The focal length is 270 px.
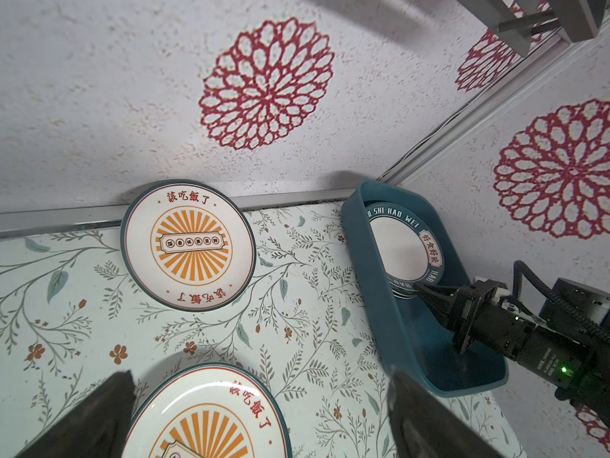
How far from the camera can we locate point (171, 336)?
291 millimetres

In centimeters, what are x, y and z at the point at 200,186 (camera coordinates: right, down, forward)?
(-15.8, -5.9, 38.4)

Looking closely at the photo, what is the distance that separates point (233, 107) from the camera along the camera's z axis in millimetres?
314

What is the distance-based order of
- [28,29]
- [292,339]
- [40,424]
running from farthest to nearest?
1. [292,339]
2. [40,424]
3. [28,29]

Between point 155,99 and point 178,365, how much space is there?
0.267 metres

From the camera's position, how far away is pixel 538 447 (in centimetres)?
61.4

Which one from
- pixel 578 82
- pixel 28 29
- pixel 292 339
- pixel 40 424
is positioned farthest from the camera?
pixel 578 82

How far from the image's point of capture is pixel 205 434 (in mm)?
265

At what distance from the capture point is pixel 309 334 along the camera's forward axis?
402 millimetres

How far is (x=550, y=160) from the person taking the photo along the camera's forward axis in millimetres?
557

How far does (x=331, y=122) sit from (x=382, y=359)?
35.8 cm

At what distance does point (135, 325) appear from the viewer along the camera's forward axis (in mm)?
273

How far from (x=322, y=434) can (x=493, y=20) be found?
0.418m

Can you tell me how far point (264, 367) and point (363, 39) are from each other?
0.386 meters

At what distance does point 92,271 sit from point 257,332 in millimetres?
210

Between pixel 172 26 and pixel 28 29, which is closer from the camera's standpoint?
pixel 28 29

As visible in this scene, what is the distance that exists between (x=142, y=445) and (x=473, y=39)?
0.612 meters

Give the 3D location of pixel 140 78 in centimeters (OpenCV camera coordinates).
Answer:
(-15.2, -13.1, 22.9)

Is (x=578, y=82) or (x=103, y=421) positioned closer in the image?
(x=103, y=421)

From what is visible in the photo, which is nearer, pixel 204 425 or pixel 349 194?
pixel 204 425

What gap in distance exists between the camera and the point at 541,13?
0.731 feet

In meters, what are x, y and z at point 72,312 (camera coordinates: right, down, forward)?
(-0.239, 0.081, 0.243)

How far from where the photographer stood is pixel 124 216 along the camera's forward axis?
29.7 centimetres
